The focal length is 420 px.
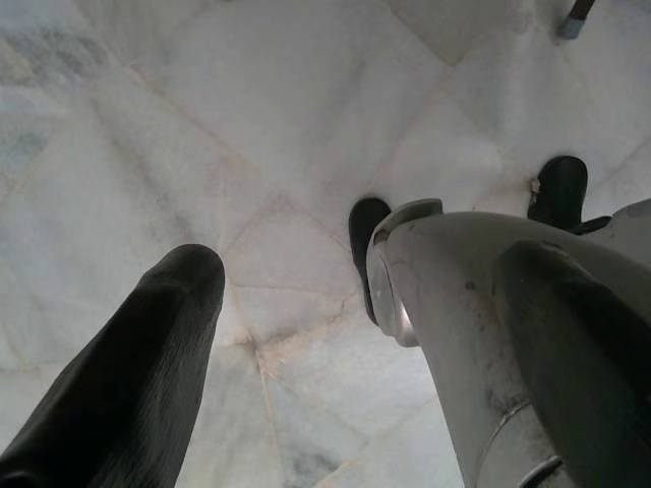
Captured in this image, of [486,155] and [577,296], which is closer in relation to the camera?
[577,296]

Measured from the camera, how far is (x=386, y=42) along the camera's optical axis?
21.34 inches

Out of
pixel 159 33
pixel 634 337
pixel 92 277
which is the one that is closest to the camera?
pixel 634 337

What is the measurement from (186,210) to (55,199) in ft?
0.614

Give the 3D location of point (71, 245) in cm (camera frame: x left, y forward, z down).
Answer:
(37.1, 59.1, 0.5)

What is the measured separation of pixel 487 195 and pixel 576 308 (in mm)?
534

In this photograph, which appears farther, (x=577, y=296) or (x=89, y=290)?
(x=89, y=290)

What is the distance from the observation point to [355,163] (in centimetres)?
56.6

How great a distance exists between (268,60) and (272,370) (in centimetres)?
43.8

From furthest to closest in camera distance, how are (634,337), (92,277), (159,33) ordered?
(92,277)
(159,33)
(634,337)

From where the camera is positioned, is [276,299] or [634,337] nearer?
[634,337]

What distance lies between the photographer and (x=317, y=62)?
54.6 cm

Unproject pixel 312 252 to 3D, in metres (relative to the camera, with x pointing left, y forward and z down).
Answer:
(0.023, 0.586, 0.015)

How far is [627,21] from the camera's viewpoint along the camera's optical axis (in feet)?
1.760

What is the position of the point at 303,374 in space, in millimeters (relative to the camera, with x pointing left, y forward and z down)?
(38, 615, 198)

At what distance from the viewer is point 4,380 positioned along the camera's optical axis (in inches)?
24.76

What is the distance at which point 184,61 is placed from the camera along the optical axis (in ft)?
1.783

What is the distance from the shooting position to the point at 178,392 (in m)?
0.070

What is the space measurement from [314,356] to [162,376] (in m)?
0.567

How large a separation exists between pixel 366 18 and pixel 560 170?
12.97 inches

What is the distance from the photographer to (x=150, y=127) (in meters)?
0.560

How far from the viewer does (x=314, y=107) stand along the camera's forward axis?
55.6cm

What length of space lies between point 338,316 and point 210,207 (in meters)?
0.239
